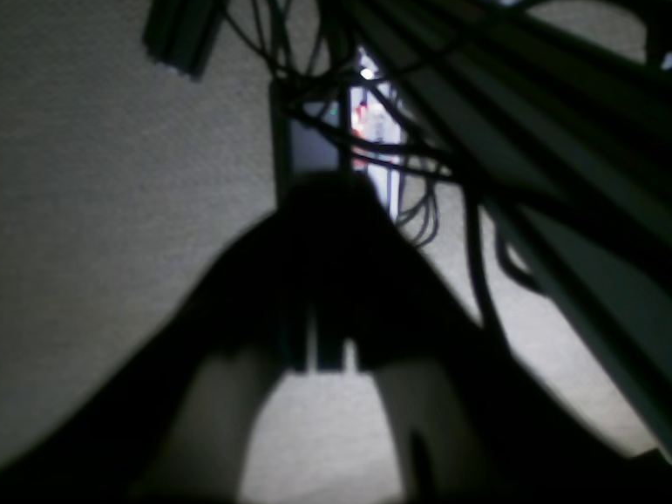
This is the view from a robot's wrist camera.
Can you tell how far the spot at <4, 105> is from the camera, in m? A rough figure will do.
Measured from the camera, the spot at <4, 105> is 0.56 m away.

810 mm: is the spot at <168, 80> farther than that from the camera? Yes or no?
No.

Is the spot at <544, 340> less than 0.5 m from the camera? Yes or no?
No.

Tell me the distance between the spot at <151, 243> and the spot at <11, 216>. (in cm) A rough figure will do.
As the crow flies, the spot at <151, 243> to the spot at <11, 216> is 19 cm.

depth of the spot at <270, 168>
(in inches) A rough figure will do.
The spot at <270, 168> sits 25 in from the camera.

